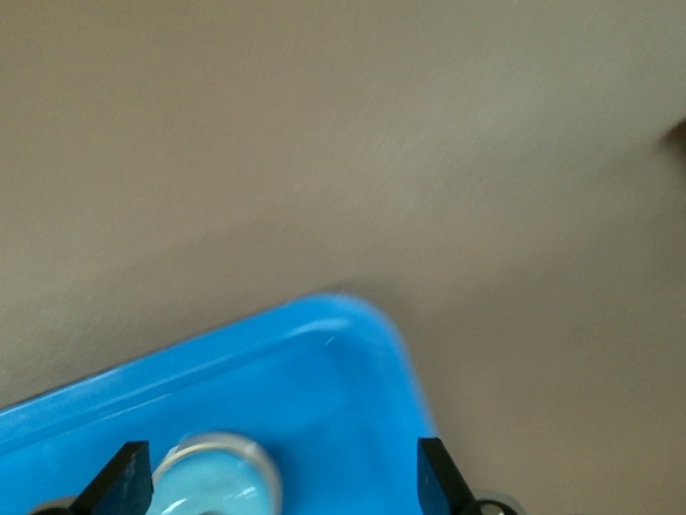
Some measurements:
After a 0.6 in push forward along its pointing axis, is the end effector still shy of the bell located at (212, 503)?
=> Yes
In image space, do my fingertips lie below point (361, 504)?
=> No
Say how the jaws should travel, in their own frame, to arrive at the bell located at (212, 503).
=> 0.035 m to the left; 0.046 m down; 0.037 m forward
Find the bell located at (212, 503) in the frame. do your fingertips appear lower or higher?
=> Higher
